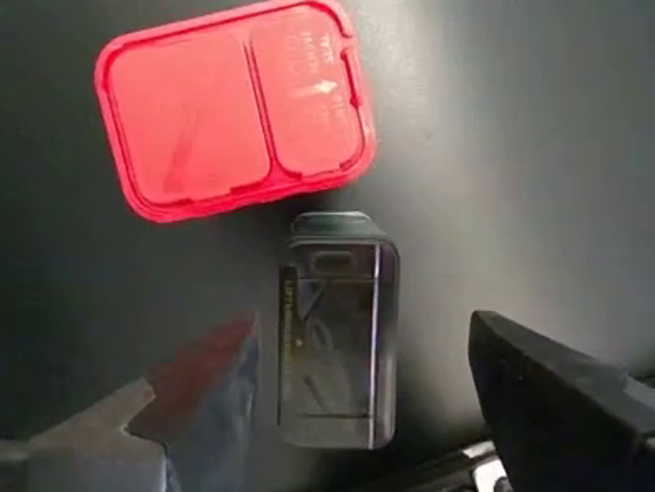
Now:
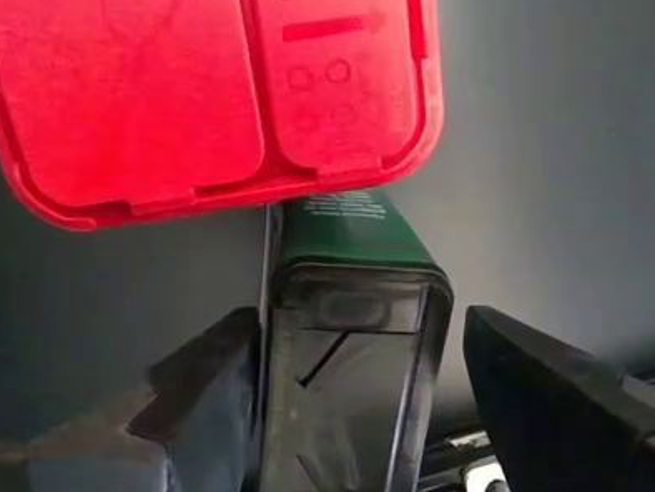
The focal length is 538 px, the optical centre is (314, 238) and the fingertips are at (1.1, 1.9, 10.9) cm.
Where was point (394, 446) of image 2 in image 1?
[372, 367]
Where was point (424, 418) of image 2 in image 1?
[394, 355]
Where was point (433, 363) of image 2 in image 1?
[393, 308]
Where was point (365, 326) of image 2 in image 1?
[343, 275]
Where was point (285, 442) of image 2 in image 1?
[295, 366]
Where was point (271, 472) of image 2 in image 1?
[287, 392]
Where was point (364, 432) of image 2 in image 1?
[349, 353]
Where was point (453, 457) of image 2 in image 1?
[464, 462]
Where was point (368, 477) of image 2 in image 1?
[357, 397]
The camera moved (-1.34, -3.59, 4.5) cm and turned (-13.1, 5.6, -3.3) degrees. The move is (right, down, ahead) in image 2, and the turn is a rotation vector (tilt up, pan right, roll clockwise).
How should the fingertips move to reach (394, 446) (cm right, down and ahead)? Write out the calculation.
Match in image 1: (372, 367)
Lens distortion: small
With the camera's turn undone = (372, 367) rotated by (13.1, -5.6, 3.3) degrees = (314, 243)
Disparity in y = 243 - 446 = -203 px
Pixels from centre = 243 - 238 = 5 px
Depth = (focal length * move down - pixels from centre * move ahead) / disparity = (538 * (-3.59) - 5 * 4.5) / (-203) = (-1931.42 - 22.5) / (-203) = -1953.92 / (-203) = 9.6 cm
Right of the camera = (x - centre x) * depth / focal length = (394 - 314) * 9.6 / 538 = 1.4 cm
Down from the camera = (y - centre y) * depth / focal length = (446 - 238) * 9.6 / 538 = 3.7 cm
From the fingertips = (right, down, depth) - fingertips = (1.4, 3.7, 9.6) - (1.1, 1.9, 10.9) = (0.3, 1.8, -1.3) cm
Between the fingers? maybe
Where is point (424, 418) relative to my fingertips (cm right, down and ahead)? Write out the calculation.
Match in image 1: (394, 355)
Lens distortion: small
With the camera's turn undone = (394, 355) rotated by (13.1, -5.6, 3.3) degrees = (336, 232)
Disparity in y = 232 - 418 = -186 px
Pixels from centre = 232 - 238 = -6 px
Depth = (focal length * move down - pixels from centre * move ahead) / disparity = (538 * (-3.59) - (-6) * 4.5) / (-186) = (-1931.42 - (-27)) / (-186) = -1904.42 / (-186) = 10.2 cm
Right of the camera = (x - centre x) * depth / focal length = (424 - 314) * 10.2 / 538 = 2.1 cm
Down from the camera = (y - centre y) * depth / focal length = (418 - 238) * 10.2 / 538 = 3.4 cm
From the fingertips = (right, down, depth) - fingertips = (2.1, 3.4, 10.2) - (1.1, 1.9, 10.9) = (1.0, 1.5, -0.7) cm
Between the fingers? maybe
